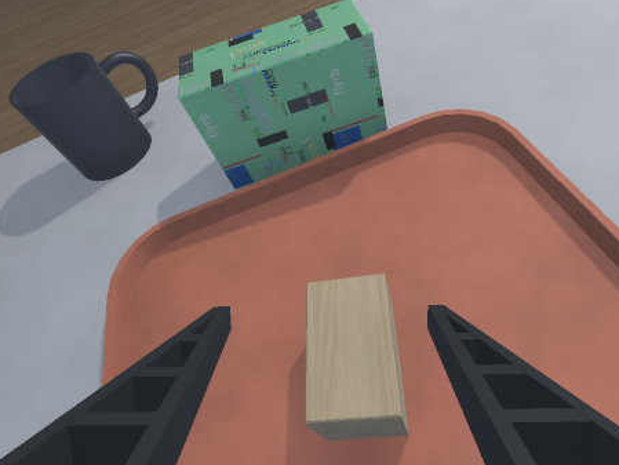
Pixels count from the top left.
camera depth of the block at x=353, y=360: 179 millimeters
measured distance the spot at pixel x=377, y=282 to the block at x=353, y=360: 37 millimeters
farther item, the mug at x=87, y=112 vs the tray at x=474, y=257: the mug
